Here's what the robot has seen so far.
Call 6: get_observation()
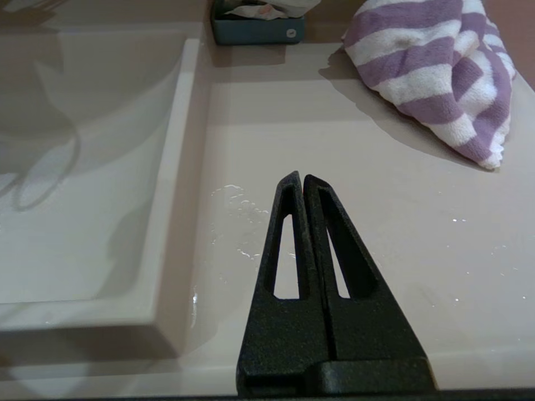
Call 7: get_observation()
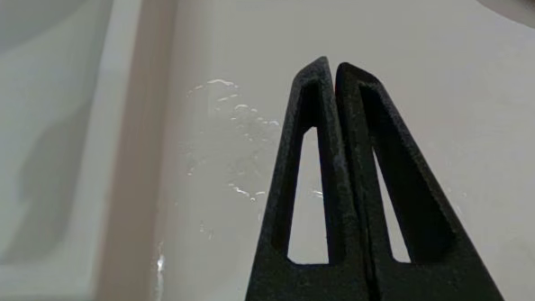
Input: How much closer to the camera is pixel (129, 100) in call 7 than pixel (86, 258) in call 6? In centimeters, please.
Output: 4.3cm
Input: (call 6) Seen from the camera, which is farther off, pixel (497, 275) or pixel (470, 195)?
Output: pixel (470, 195)
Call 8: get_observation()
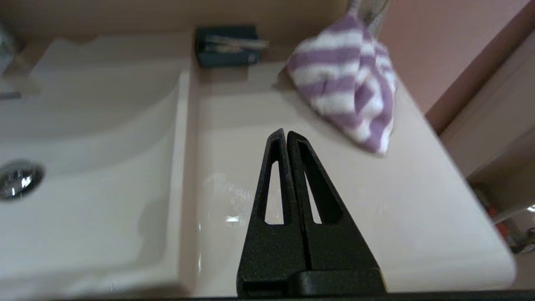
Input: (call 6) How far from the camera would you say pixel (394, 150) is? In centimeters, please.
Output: 34.2cm
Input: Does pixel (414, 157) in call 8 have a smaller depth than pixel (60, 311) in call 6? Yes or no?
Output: no
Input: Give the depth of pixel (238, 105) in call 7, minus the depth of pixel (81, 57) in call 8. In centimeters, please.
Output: -12.5cm
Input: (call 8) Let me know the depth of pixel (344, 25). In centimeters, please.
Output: 39.6cm
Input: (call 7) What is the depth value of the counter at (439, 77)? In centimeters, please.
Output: 31.4cm
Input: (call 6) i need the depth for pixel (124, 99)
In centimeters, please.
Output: 40.3cm
